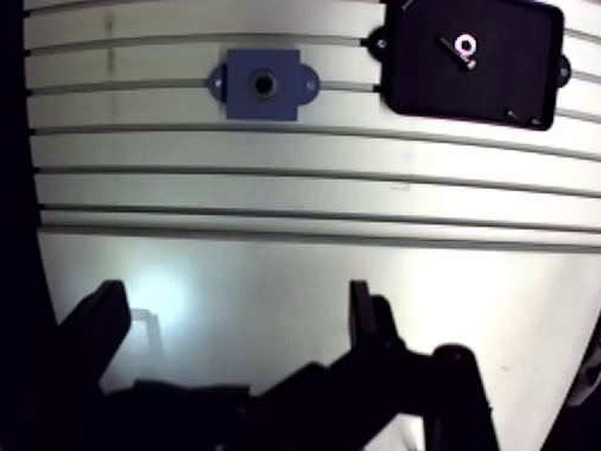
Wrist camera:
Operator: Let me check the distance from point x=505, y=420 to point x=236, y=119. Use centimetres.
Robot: Looks like 61.1 cm.
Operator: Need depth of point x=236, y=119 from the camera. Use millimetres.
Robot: Roughly 470 mm from the viewpoint.
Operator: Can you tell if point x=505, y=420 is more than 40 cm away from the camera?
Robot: yes
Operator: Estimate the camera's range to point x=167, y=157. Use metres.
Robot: 0.511 m.
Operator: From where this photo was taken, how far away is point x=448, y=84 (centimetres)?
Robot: I'd estimate 47.3 cm.
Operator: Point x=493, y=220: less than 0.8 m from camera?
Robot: yes
